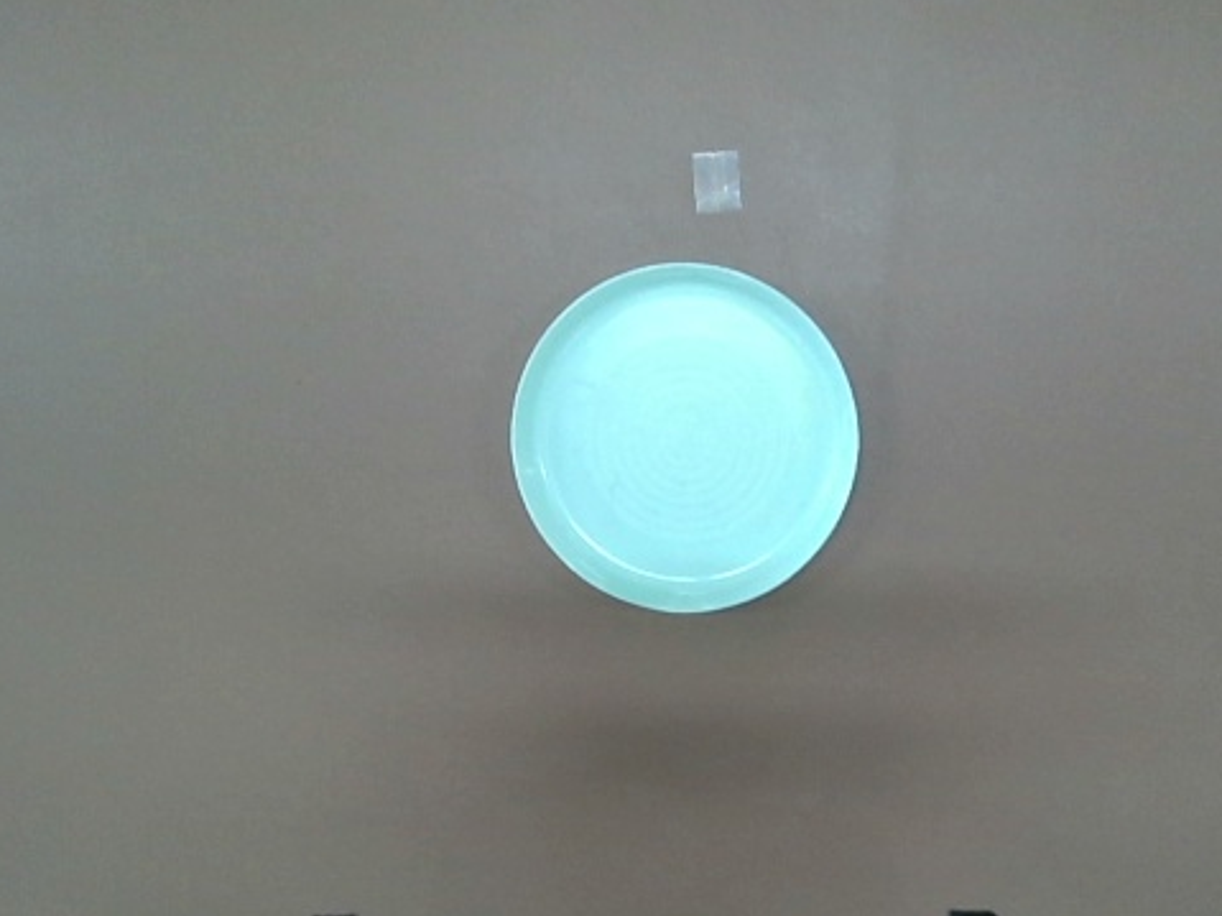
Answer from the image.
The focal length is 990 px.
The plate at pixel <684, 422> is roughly 18.5 centimetres across.
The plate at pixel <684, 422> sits 53.5 centimetres from the camera.
